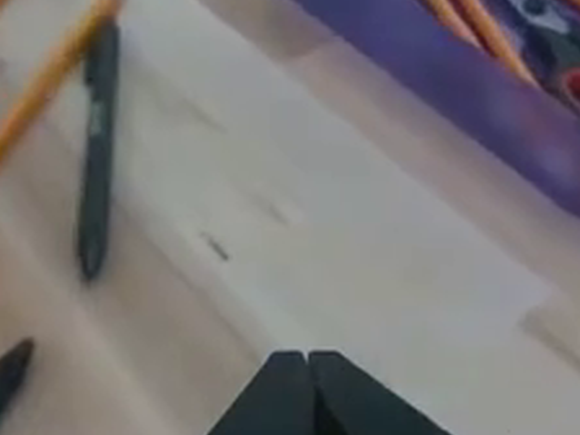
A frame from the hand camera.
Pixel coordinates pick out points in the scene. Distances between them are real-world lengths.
The estimated distance from the spot at pixel (376,211) to the spot at pixel (208,350) is 8 cm.
The estimated depth of the spot at pixel (361,213) from the camera is 30 cm.
Of the spot at pixel (376,211) and the spot at pixel (208,350), the more remote from the camera is the spot at pixel (376,211).
From the look of it, the spot at pixel (425,164) is 32 cm from the camera.
The camera sees the spot at pixel (167,117) at a depth of 32 cm.
In the real scene, the spot at pixel (361,213) and the spot at pixel (167,117) are separated by 9 cm, point to point.
